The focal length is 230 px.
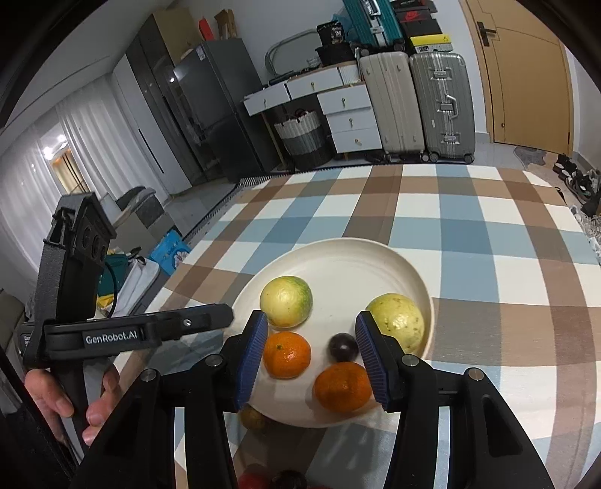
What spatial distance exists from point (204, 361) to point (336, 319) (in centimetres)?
15.6

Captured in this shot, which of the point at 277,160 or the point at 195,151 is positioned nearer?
the point at 277,160

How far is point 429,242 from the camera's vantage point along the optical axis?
0.252 meters

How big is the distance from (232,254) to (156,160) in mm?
3917

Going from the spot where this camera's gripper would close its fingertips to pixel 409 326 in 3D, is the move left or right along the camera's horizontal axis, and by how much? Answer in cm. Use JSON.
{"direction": "right", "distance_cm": 6.6}

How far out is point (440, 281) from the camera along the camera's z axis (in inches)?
8.23

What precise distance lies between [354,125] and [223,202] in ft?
4.623

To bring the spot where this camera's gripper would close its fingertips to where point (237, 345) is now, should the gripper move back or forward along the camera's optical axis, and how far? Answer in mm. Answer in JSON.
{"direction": "back", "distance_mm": 40}

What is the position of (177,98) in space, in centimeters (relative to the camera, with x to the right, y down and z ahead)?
(-165.2, -199.0, 195.7)

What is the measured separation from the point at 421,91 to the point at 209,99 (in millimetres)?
1936

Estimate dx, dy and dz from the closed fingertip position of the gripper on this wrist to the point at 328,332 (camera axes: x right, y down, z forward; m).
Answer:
(0.015, 0.030, 0.079)

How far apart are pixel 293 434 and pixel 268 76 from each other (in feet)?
9.178

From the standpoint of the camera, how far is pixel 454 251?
22.9 cm

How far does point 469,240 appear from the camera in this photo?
23.1 centimetres

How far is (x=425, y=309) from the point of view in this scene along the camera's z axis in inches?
6.71

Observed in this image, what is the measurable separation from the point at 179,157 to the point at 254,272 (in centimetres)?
350.2

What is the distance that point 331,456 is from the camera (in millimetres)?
127

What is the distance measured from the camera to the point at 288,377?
0.172 metres

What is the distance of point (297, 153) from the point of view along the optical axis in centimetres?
189.5

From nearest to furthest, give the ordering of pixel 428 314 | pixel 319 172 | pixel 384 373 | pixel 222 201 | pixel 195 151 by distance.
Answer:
pixel 384 373 → pixel 428 314 → pixel 319 172 → pixel 222 201 → pixel 195 151

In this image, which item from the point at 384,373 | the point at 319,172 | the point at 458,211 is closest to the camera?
the point at 384,373

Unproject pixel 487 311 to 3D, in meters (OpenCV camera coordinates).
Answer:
(0.165, 0.047, 0.165)

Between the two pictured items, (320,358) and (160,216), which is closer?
(320,358)

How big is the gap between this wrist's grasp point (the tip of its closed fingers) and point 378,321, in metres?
0.051

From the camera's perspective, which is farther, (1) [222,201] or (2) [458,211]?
(1) [222,201]

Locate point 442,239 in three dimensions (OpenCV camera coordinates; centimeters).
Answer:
(15.9, -2.5, 24.7)

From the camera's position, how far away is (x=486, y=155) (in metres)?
1.330
